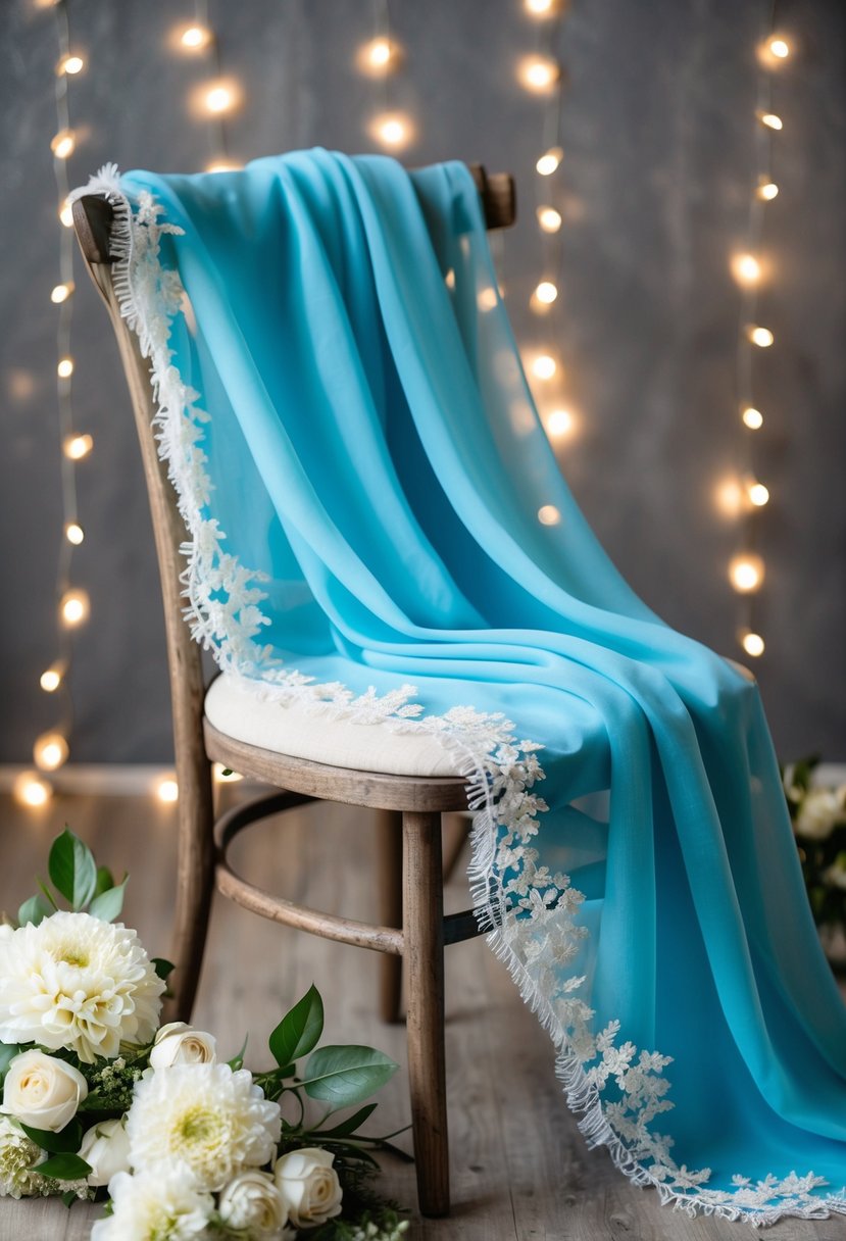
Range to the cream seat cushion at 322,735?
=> About 1850 millimeters.
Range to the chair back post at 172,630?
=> About 2075 millimeters.
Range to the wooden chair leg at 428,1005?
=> About 1839 millimeters.
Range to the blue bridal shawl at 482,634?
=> About 2009 millimeters.
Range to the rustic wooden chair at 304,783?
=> About 1862 millimeters.
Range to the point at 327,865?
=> About 2844 millimeters.
